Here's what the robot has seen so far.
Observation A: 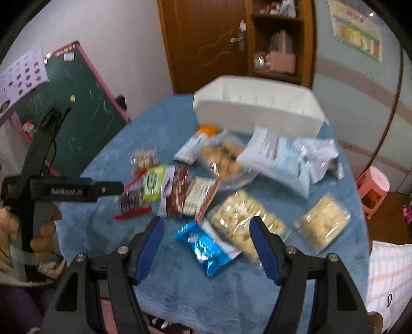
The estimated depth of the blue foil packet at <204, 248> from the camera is 17.8 centimeters.
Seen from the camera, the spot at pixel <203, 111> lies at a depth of 35.2 centimeters.
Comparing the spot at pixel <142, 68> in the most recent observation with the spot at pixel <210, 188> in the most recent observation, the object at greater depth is the spot at pixel <142, 68> in the most recent observation.
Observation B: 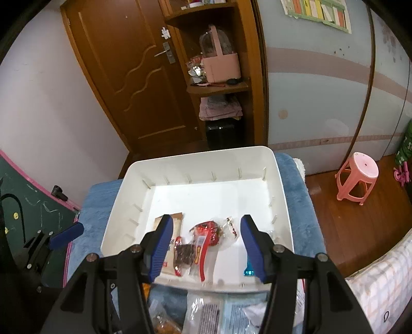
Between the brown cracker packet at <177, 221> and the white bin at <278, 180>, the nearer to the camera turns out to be the white bin.
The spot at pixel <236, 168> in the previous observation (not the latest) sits 24.3 centimeters from the camera.
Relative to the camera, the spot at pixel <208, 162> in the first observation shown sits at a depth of 25.6 centimeters.
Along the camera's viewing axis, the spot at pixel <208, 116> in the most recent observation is 95.2 centimeters out.
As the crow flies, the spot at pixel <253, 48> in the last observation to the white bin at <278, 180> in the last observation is 51.6 centimeters.
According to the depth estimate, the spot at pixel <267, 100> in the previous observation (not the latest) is 46.9 centimeters from the camera.
